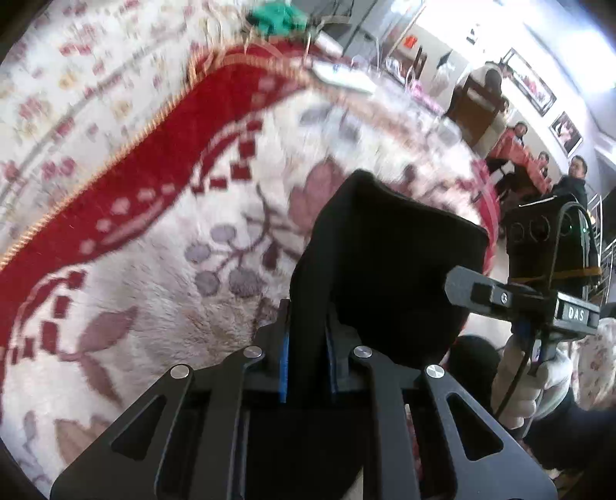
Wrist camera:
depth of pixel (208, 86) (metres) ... 0.243
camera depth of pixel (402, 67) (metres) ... 2.326
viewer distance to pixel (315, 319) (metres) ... 0.096
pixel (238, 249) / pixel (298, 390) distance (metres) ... 0.144
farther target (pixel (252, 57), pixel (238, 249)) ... pixel (252, 57)
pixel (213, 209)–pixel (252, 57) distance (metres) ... 0.239
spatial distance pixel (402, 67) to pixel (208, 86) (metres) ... 3.456
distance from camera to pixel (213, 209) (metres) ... 0.228
